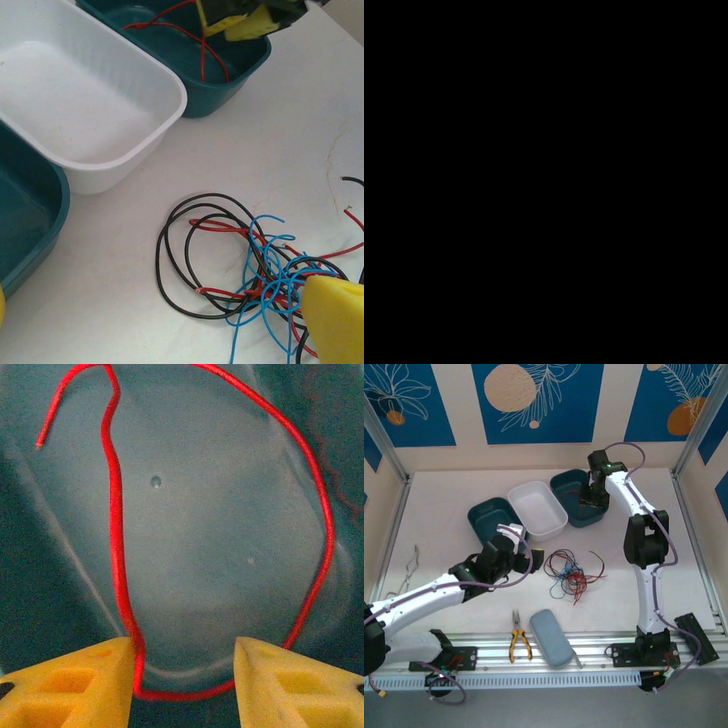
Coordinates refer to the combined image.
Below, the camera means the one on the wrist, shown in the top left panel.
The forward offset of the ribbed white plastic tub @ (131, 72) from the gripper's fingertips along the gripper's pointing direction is twenty-eight centimetres.
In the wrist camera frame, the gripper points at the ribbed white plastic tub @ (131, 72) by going up.
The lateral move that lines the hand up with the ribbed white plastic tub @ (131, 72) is two centimetres to the left.
